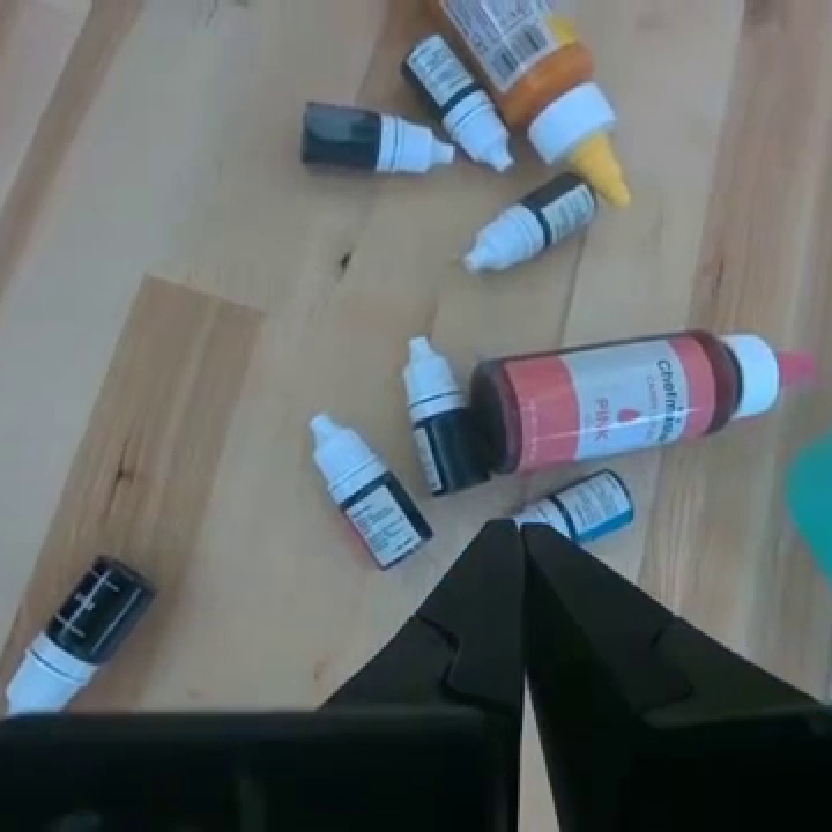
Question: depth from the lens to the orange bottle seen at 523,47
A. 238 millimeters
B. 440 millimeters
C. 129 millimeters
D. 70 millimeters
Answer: A

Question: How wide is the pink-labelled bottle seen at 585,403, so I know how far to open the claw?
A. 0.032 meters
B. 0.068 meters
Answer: A

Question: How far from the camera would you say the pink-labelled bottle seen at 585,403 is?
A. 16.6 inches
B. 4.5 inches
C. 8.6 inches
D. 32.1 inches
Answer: C

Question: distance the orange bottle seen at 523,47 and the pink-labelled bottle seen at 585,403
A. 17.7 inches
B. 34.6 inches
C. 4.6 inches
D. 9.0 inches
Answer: C

